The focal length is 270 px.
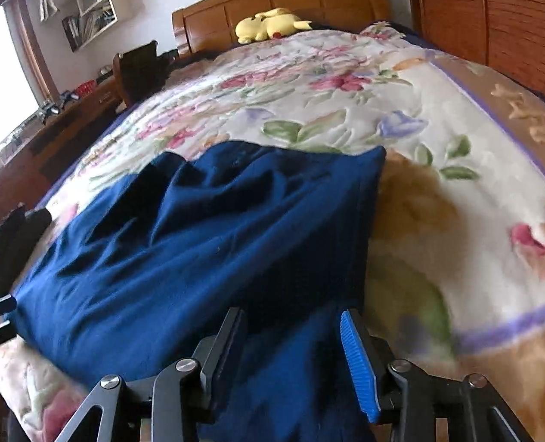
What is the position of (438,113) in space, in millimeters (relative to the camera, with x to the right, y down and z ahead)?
(216, -153, 292)

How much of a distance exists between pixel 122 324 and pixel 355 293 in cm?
16.4

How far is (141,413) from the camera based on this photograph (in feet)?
0.197

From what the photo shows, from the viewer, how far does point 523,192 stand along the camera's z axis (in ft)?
0.532

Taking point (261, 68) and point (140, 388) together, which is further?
point (261, 68)

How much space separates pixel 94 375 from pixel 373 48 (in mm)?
1014

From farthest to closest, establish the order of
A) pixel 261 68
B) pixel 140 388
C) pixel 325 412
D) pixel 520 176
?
pixel 261 68, pixel 520 176, pixel 325 412, pixel 140 388

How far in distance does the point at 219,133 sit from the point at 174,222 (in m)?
0.289

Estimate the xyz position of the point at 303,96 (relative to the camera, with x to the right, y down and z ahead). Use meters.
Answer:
(0.057, -0.253, 0.500)

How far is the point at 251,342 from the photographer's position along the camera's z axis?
0.152m

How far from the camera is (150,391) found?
0.065 m

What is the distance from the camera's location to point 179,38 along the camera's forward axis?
146.7cm

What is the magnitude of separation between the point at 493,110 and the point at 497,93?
63mm

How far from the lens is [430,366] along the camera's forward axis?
120 millimetres

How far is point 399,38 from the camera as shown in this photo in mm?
891

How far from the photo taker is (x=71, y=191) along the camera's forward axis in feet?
1.987

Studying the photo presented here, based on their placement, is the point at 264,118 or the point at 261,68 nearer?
the point at 264,118

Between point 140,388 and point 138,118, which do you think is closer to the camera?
point 140,388

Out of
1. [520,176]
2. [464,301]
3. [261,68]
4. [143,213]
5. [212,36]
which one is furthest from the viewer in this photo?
[212,36]

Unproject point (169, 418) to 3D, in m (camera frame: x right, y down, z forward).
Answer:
(-0.027, 0.047, 0.050)

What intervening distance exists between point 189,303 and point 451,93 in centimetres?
41.8

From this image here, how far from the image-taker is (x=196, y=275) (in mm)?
177

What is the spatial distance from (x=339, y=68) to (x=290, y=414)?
718 millimetres
